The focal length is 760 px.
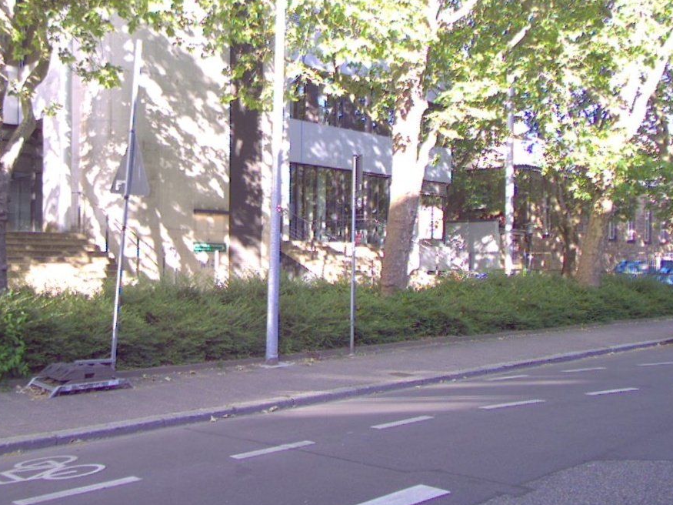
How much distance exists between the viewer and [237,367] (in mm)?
10663

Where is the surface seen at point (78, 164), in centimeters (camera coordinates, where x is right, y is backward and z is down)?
(-676, -1939, -226)

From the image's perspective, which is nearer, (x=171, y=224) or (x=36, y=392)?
(x=36, y=392)

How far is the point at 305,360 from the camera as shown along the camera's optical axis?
11.6 m

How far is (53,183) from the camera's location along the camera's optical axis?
20.2 meters

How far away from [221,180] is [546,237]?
1435 inches

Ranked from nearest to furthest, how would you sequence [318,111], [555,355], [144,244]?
[555,355]
[144,244]
[318,111]

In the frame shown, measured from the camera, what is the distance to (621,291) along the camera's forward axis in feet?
72.6

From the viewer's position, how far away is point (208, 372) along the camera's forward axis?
10152 millimetres

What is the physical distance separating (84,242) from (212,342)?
8556 millimetres

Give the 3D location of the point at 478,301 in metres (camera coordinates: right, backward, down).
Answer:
(2.97, -17.25, 1.01)

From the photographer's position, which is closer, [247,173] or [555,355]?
[555,355]

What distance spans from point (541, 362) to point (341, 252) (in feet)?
40.7

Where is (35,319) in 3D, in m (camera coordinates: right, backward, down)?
(-3.57, -8.64, 0.77)

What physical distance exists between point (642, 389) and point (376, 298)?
202 inches

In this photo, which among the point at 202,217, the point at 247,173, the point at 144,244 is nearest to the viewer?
the point at 144,244

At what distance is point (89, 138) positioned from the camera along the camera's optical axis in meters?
19.3

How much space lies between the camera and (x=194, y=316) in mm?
10930

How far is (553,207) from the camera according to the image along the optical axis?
4509 cm

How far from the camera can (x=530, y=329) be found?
1792 cm

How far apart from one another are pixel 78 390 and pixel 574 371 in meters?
7.51

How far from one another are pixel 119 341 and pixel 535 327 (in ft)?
36.4

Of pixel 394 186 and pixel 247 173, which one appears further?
pixel 247 173
